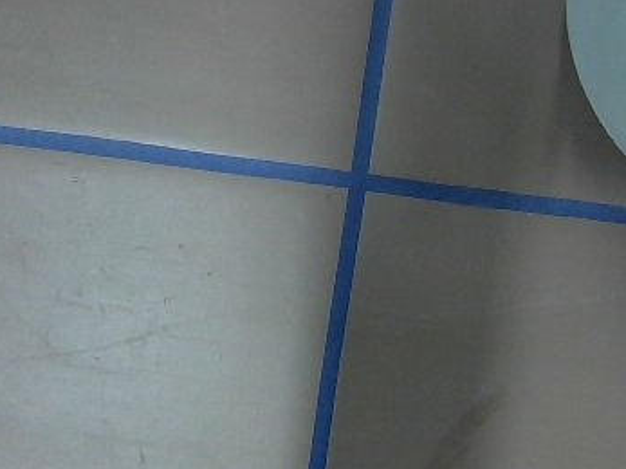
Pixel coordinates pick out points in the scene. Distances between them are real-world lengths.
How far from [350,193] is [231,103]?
0.085 meters

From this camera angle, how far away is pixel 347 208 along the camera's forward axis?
0.480 metres

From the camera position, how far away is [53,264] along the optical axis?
1.583 ft

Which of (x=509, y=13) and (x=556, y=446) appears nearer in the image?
(x=509, y=13)

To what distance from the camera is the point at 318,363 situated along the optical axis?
0.494m

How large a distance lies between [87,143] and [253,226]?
10.5cm

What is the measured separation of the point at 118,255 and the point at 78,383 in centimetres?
8.1

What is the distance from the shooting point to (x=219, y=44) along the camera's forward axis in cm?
46.4

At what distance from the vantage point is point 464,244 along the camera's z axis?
48.4 cm

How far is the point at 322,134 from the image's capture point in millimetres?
473

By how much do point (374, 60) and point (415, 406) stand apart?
0.205 m

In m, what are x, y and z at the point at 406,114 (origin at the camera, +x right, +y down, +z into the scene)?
(0.053, -0.068, 0.472)

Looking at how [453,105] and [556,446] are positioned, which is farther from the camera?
[556,446]

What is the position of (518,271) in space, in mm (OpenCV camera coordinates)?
(120, 22, 487)

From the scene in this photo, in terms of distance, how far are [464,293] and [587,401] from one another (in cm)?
10.1

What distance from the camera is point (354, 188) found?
47.8 centimetres

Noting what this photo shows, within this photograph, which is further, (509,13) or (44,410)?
(44,410)

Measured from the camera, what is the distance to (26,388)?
49.4 centimetres

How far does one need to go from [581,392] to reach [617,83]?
0.642 feet

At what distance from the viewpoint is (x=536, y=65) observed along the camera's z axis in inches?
18.50

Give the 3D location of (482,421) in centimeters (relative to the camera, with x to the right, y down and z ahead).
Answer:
(10.2, 11.2, 50.1)
